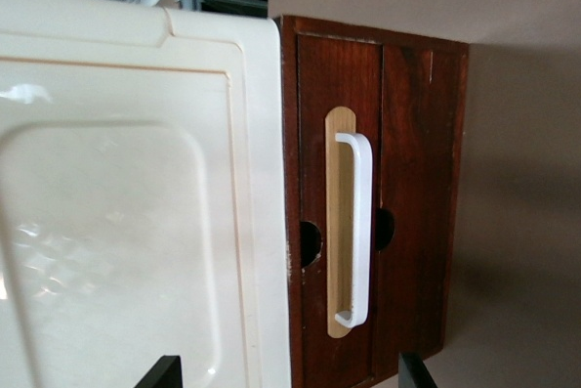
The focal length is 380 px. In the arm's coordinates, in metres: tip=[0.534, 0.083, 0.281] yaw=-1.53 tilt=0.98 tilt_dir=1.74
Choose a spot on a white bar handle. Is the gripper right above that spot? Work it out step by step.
White bar handle: pixel (359, 225)
Spot straight below the gripper: (577, 229)
Gap right in the image ~ -0.099 m
Gap up in the image ~ 0.007 m
Image right, in the arm's axes = (cos(yaw), sin(yaw)) = (cos(-1.53), sin(-1.53)) = (0.041, -0.999)
Image up, in the arm's axes = (-sin(yaw), cos(yaw)) = (0.999, 0.041)
Move = gap right * image right + gap up * image up = -0.099 * (0.041, -0.999) + 0.007 * (0.999, 0.041) = (0.003, 0.099) m
Goal = tip + move = (0.534, 0.083) + (0.003, 0.099) = (0.537, 0.182) m
Distance to move = sqrt(0.003**2 + 0.099**2) = 0.099 m
Lined up (within 0.02 m)? 0.099 >= 0.02, so no
